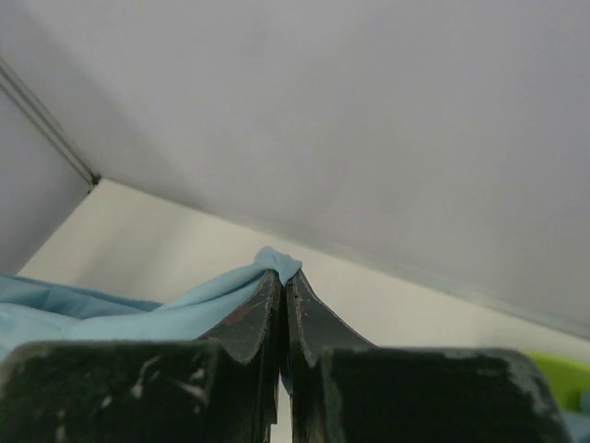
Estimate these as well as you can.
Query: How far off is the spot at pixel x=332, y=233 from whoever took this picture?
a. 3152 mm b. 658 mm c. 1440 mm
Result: b.
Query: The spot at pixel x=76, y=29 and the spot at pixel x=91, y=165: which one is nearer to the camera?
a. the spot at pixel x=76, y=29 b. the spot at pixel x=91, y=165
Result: a.
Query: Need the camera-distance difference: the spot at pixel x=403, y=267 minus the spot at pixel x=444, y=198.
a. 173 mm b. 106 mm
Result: a.
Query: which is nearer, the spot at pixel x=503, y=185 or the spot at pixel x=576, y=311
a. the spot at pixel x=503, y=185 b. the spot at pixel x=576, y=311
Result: a.
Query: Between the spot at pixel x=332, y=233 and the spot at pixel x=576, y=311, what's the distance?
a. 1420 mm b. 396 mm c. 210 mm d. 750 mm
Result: b.
